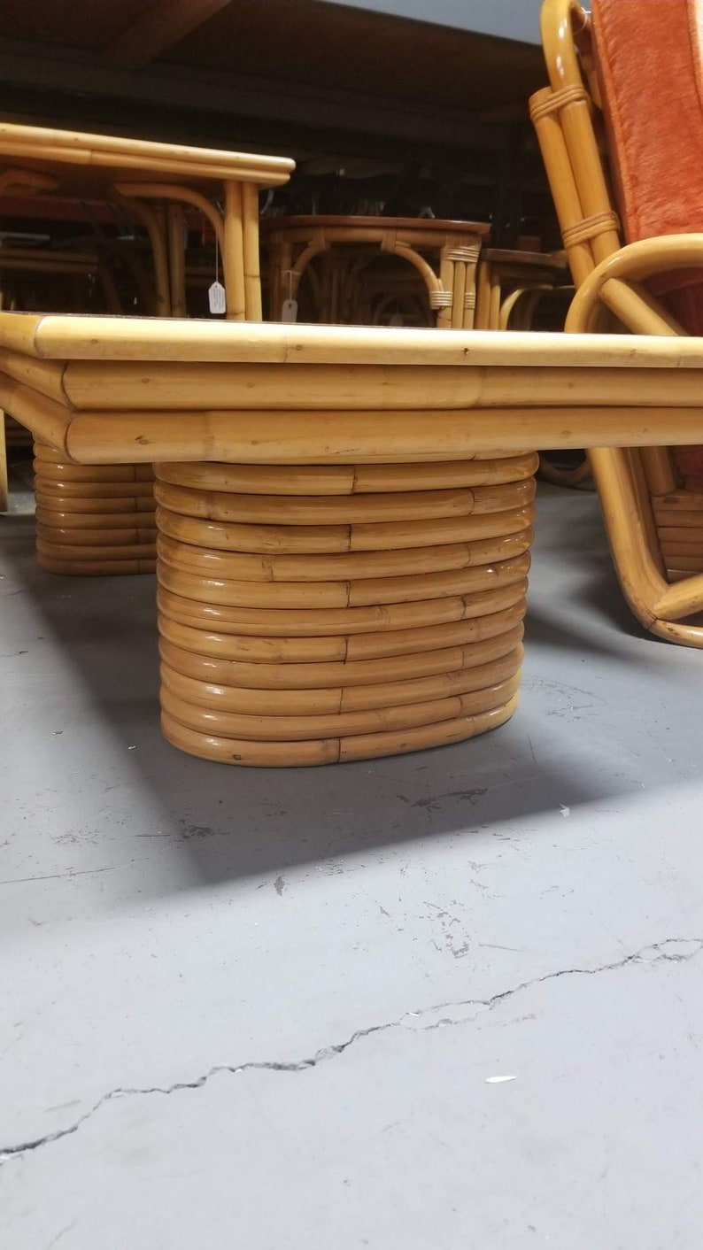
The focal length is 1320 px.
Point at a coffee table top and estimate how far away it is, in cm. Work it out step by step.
Position in the image: (374, 224)
Edges: (261, 221), (490, 227)
Size in pixels = sqrt((490 - 261)^2 + (227 - 221)^2) = 229 px
Actual size: about 73.0 cm
Depth = focal length * actual size / size in pixels = 1320 * 73.0 / 229 = 420.8 cm
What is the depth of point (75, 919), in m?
2.199
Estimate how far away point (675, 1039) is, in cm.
205.4
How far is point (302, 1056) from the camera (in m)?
2.014
